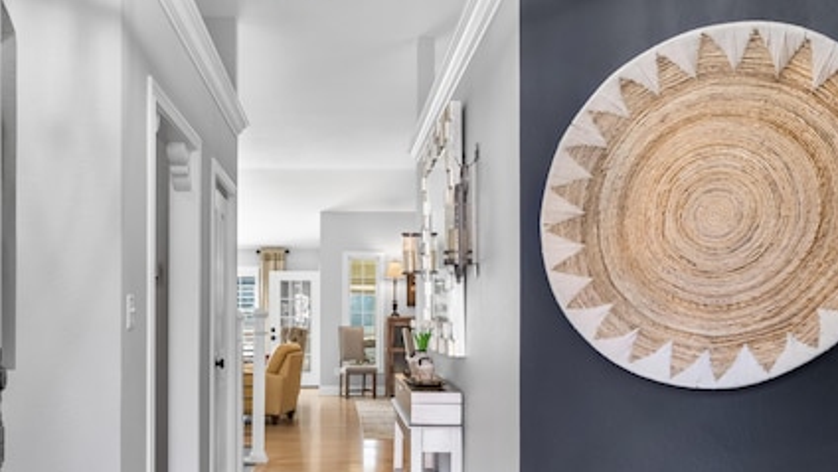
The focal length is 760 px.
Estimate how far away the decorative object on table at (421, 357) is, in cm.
370.3
